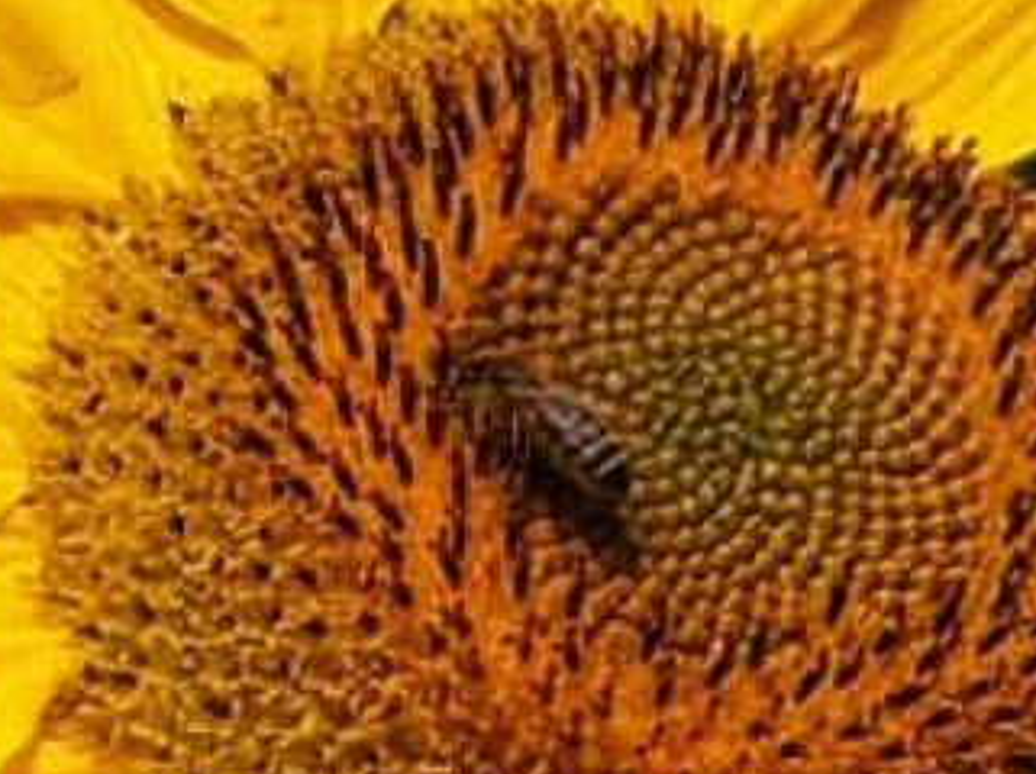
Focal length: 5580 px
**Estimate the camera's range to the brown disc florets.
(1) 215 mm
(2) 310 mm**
2

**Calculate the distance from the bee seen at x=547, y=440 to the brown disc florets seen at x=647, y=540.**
8 mm

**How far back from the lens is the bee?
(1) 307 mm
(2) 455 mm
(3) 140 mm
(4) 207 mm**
1

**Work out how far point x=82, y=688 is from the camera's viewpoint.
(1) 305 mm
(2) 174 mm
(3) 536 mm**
1

